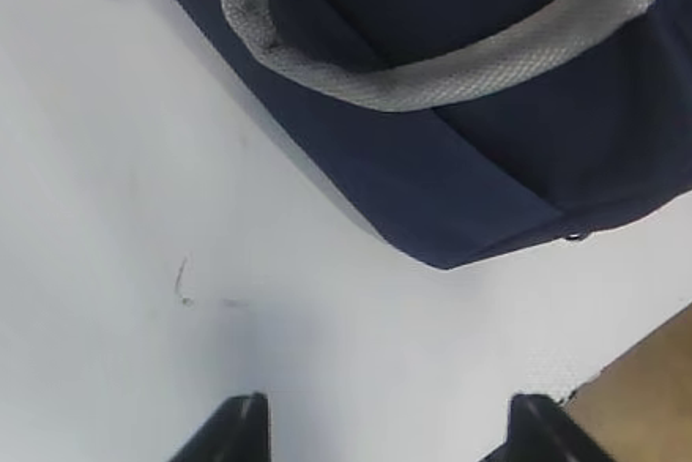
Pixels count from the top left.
Operator: Hit the navy lunch bag at <509, 71> from its left side, as seen in the image: would it move toward the picture's middle?
(A) yes
(B) no
Robot: B
Operator: Hooking the grey webbing handle at <450, 82> and towing it leftward across the picture would take it which way, away from the centre or toward the centre?
(A) toward the centre
(B) away from the centre
Robot: A
